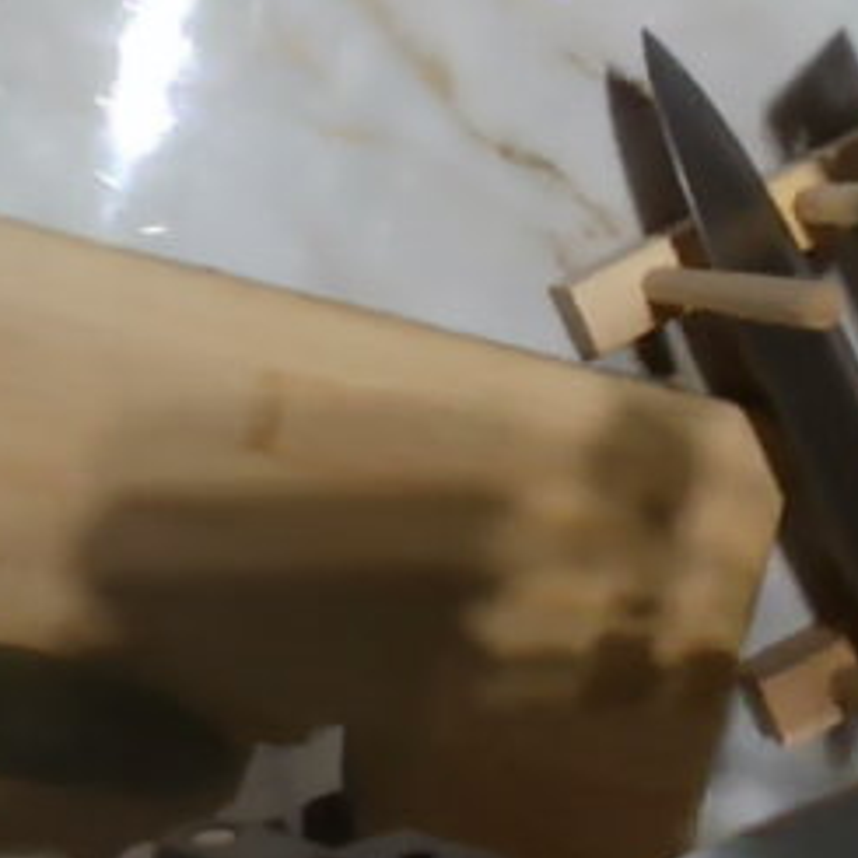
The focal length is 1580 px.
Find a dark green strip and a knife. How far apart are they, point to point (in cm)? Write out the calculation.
Dark green strip: pixel (15, 709), depth ≈ 35.0 cm
Knife: pixel (807, 393), depth ≈ 37.6 cm
Difference across the image ≈ 19.5 cm
Depth difference = 37.6 - 35.0 = 2.6 cm
Total distance = sqrt(difference across the image^2 + depth difference^2) = sqrt(19.5^2 + 2.6^2) = 19.7 cm
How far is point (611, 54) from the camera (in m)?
0.399
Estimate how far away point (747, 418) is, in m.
0.391
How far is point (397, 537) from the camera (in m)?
0.381
